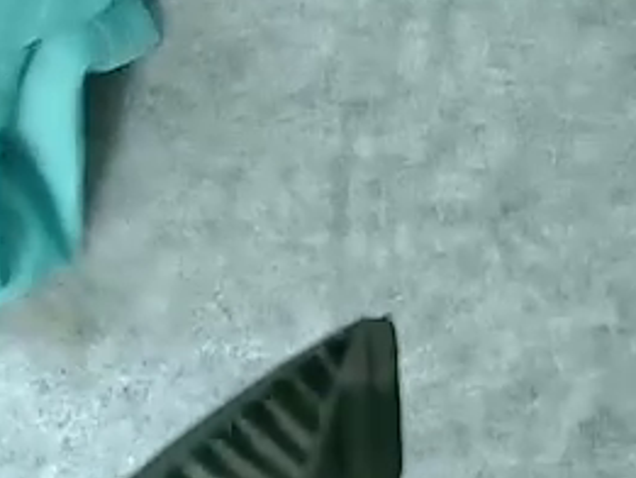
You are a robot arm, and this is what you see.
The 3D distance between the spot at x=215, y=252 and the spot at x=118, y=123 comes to 4.1 centimetres.
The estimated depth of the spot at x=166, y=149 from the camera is 28.4 centimetres.
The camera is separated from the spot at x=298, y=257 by 27.8 centimetres.
